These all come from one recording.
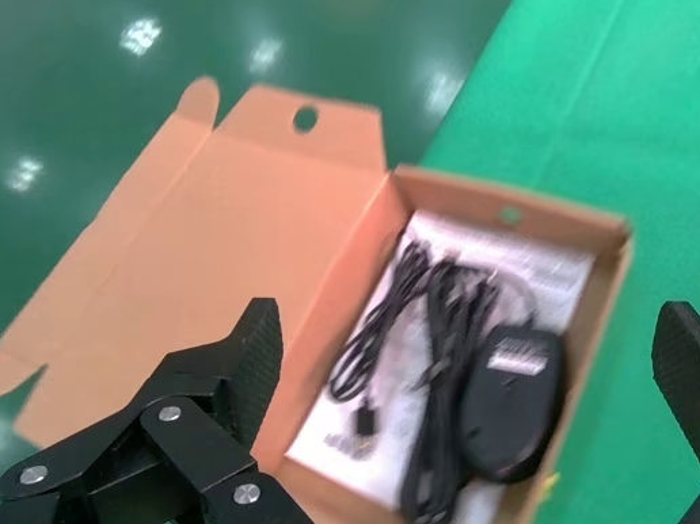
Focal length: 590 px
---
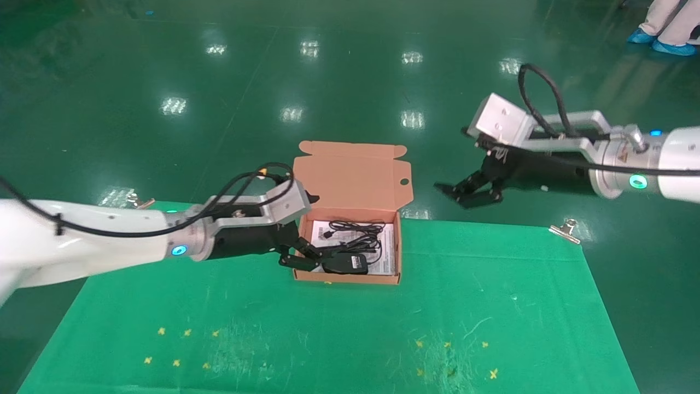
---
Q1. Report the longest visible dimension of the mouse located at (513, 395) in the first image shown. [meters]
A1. 0.100 m

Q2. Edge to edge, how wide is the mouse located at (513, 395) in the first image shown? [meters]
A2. 0.059 m

